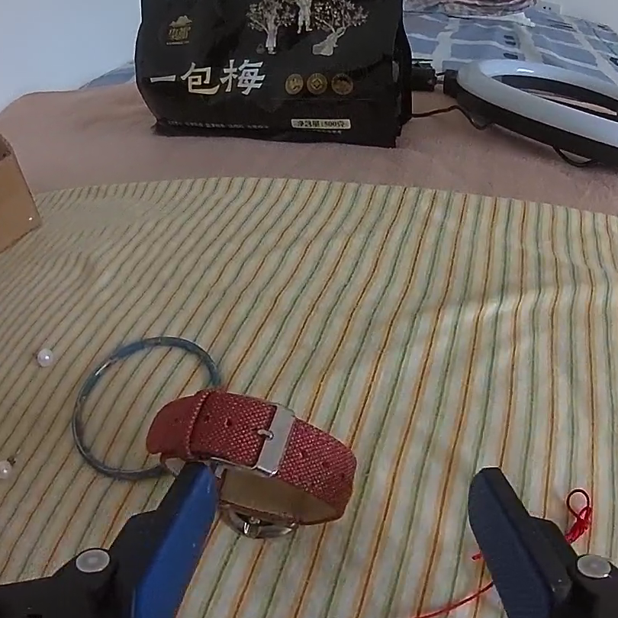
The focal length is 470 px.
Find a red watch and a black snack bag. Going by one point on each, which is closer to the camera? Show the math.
Red watch: pixel (288, 474), depth ~ 11.7 cm
Black snack bag: pixel (296, 51), depth ~ 30.7 cm
Depths: 11.7 < 30.7
Closer: red watch
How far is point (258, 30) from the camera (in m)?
0.31
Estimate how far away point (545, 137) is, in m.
0.31
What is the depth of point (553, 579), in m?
0.07
